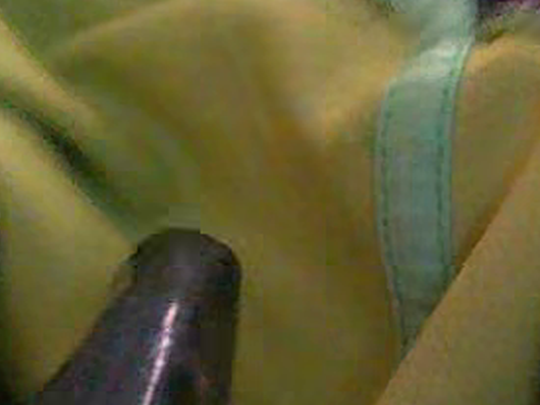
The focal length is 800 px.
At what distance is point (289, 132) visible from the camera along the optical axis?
10.4 centimetres

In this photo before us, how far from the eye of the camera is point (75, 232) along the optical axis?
10.1 centimetres

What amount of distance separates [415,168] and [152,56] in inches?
1.69

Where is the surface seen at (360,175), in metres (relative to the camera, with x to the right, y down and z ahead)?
(0.011, -0.003, 0.096)

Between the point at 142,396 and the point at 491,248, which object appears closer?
the point at 142,396

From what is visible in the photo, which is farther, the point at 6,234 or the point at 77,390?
the point at 6,234

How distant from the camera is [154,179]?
0.367 ft

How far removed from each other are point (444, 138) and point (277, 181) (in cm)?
2.4

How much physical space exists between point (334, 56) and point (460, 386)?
4.7 cm

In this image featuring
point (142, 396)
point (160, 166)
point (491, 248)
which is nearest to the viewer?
point (142, 396)

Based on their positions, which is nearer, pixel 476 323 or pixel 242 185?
pixel 476 323

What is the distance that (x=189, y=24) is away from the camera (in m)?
0.112

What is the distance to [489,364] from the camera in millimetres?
83

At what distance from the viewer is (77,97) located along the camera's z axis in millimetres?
114

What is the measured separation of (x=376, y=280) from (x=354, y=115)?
2.1 cm

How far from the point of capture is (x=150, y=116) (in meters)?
0.113

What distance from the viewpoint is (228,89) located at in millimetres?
109

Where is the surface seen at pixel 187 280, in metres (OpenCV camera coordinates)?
(-0.009, 0.009, 0.086)

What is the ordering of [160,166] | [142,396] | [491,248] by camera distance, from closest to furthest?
[142,396] → [491,248] → [160,166]

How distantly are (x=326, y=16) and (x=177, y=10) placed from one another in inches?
0.84

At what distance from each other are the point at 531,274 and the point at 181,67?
0.184ft

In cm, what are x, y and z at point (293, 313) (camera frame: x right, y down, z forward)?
(0.3, 1.5, 10.2)

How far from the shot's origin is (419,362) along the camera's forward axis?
84mm
